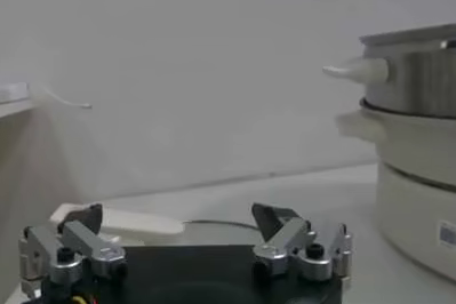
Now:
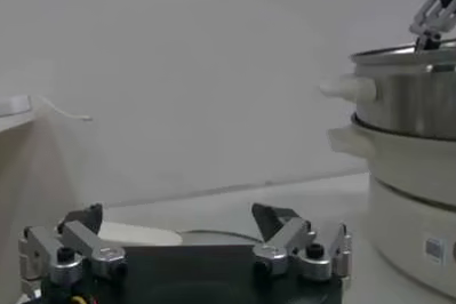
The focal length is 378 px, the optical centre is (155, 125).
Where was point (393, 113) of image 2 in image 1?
[406, 93]
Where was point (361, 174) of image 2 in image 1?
[370, 165]
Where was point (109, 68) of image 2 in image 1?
[109, 55]
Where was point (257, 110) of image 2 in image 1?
[261, 99]
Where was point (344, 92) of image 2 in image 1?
[354, 73]
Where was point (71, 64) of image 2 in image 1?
[71, 51]
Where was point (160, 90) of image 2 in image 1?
[161, 79]
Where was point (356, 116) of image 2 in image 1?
[365, 100]
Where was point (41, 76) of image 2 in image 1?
[40, 63]
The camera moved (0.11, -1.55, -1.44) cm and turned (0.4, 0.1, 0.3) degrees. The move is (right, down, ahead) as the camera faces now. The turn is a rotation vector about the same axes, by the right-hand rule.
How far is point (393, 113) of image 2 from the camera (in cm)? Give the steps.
Match in image 1: (406, 93)
Lens distortion: small
Corrected for the turn = (406, 93) rotated by (-0.4, -0.1, -0.3) degrees = (405, 94)
Shift in y = 94 - 113 = -19 px
Pixels from centre = 94 - 125 = -31 px
Depth = (focal length * move down - pixels from centre * move ahead) / shift = (378 * (-1.55) - (-31) * (-1.44)) / (-19) = (-585.9 - 44.64) / (-19) = -630.54 / (-19) = 33.2 cm
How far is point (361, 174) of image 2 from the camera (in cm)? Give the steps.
Match in image 1: (370, 165)
Lens distortion: small
Corrected for the turn = (370, 165) rotated by (-0.4, -0.1, -0.3) degrees = (370, 167)
Shift in x = 370 - 361 = 9 px, too small to triangulate
Depth: about 68.0 cm
